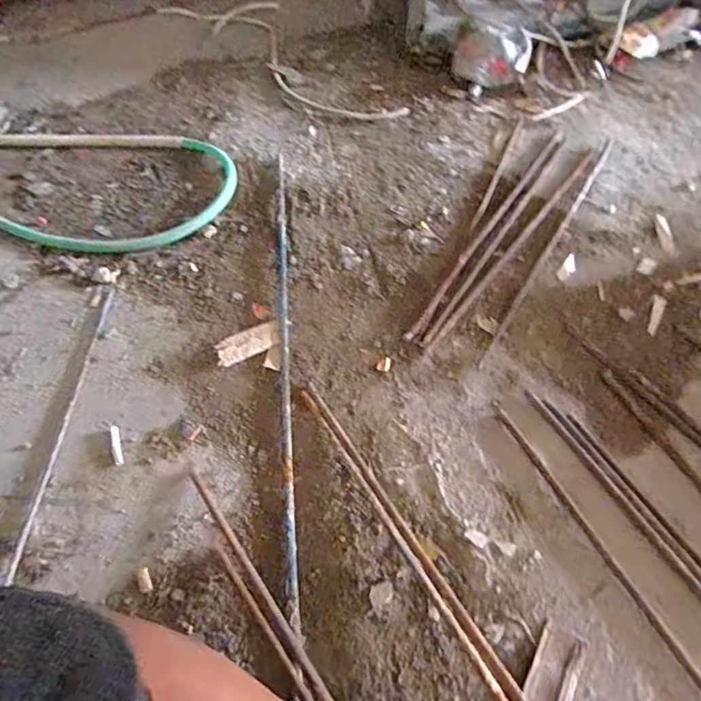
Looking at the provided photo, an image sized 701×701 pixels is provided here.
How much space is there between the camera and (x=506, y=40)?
3.263 feet

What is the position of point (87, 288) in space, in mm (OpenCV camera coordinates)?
(-395, -94, 760)

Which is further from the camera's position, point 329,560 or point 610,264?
point 610,264

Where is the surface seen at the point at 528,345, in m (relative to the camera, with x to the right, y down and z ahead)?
(0.243, -0.007, 0.690)

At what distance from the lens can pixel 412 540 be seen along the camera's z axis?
54.1 cm

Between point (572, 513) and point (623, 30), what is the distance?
98.5cm

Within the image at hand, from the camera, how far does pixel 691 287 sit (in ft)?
2.429

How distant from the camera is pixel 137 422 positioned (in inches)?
25.19

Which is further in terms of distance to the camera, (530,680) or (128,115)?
(128,115)

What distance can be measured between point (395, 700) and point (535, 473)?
0.918 feet

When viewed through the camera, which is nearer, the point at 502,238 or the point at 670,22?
the point at 502,238

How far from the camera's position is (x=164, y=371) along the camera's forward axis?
2.237 ft

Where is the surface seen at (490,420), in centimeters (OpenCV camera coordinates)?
(17.4, 8.7, 62.8)

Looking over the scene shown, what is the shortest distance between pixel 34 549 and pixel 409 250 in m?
0.626

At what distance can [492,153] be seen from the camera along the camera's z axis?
3.007ft

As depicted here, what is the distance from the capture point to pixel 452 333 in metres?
0.704

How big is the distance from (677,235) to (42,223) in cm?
103.9

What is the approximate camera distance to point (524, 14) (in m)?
1.064

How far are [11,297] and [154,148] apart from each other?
15.31 inches

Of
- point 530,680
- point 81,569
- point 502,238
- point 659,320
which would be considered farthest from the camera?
point 502,238

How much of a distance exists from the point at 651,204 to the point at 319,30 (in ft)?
2.743

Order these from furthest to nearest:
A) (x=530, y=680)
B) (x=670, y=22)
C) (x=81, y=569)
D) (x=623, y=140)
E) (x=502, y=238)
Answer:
(x=670, y=22), (x=623, y=140), (x=502, y=238), (x=81, y=569), (x=530, y=680)

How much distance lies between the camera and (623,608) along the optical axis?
51.1 centimetres
